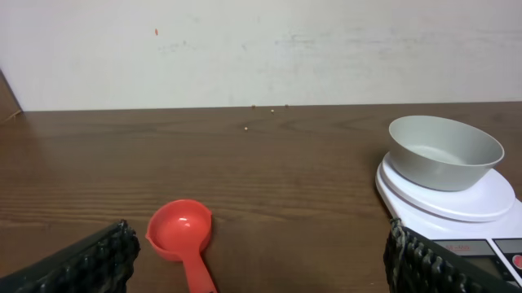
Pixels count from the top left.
Prompt: distance left right from fingers to the bowl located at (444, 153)?
(A) 25cm to the right
(B) 25cm to the left
Response: A

Prompt: What's the approach-axis offset to the bowl from the fingertips?
(A) 7cm
(B) 25cm
(C) 13cm
(D) 4cm
Response: B

Prompt: In a straight line, how far is the white scale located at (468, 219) from the fingertips?
(A) 28cm
(B) 16cm
Response: A

Prompt: how far are the fingertips from the red scoop?
(A) 13cm
(B) 23cm
(C) 40cm
Response: B

